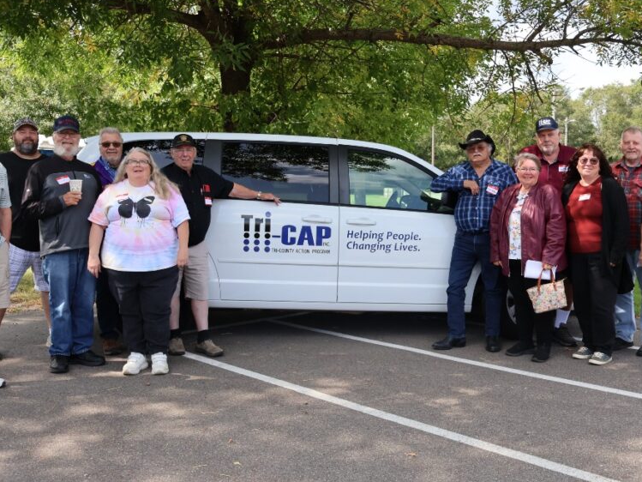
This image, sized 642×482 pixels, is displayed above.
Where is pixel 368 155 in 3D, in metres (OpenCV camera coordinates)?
(0.43, -0.79, 6.49)

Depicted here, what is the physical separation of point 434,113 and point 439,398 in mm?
6789

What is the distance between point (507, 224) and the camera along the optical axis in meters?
5.80

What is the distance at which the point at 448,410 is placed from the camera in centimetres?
456

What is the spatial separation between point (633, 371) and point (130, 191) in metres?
4.11

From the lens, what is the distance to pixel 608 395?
4.90 meters

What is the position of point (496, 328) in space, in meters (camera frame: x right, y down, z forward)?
(1.53, 0.77, 6.16)

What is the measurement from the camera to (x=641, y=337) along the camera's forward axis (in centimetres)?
685

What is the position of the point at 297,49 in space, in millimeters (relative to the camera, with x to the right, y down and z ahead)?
(-336, -2691, 9874)

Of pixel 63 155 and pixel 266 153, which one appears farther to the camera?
pixel 266 153

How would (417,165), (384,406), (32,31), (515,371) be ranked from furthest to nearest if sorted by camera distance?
1. (32,31)
2. (417,165)
3. (515,371)
4. (384,406)

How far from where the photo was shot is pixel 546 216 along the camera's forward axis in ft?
18.6

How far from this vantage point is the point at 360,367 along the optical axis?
558cm

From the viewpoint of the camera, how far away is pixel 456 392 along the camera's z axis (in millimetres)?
4946

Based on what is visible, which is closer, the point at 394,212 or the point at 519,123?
the point at 394,212

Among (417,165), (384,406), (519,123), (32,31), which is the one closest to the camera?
(384,406)

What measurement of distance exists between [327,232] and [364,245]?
0.36m

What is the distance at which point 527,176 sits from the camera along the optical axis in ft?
18.7

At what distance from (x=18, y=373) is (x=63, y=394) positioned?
751 millimetres

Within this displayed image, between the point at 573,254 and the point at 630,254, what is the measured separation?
0.79 metres

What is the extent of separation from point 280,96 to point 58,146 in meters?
4.73

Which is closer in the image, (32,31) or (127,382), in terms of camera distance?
(127,382)

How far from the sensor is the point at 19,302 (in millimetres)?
8405
